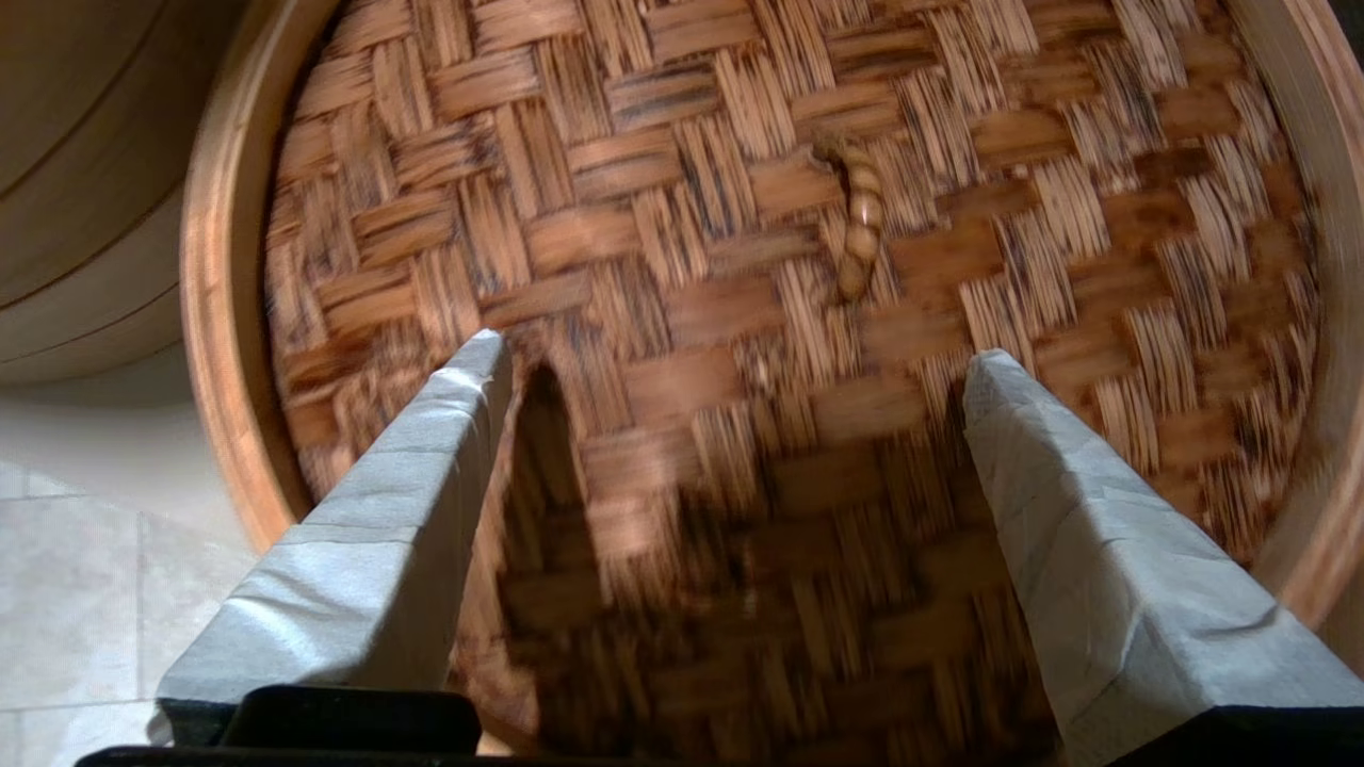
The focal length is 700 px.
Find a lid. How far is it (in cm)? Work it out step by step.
Location: (660, 192)
Opposite edges: (278, 383), (1319, 383)
Size in the image = 1319 − 278 = 1041 px
Physical size ≈ 23.5 cm
Distance = focal length × physical size / size in the image = 700 × 23.5 / 1041 = 15.8 cm
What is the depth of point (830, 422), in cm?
15.2
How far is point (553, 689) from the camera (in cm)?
15.0
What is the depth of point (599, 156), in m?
0.157
